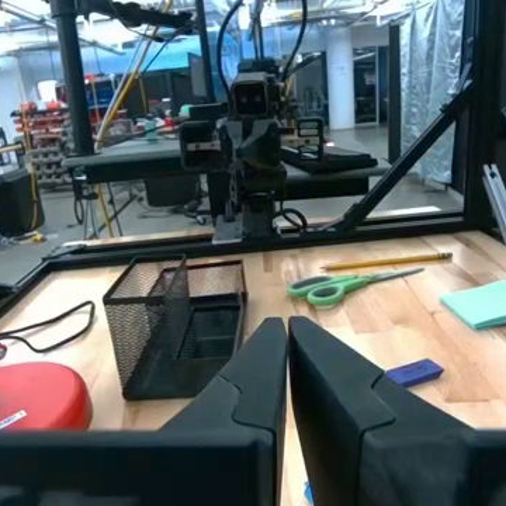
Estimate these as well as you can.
Which is safer from a crop that removes the bottom part of the photo, the small white sticker at 20,415 or the scissors at 322,288?
A: the scissors B: the small white sticker
A
Project the centers of the small white sticker at 20,415 and the scissors at 322,288 onto the image's horizontal axis. Which end of the resulting interval, right or left, comes from the small white sticker at 20,415?
A: left B: right
A
Once the picture is rotated 180 degrees, which would have the larger top-origin y pixel value, the scissors at 322,288 or the small white sticker at 20,415?
A: the scissors B: the small white sticker
A
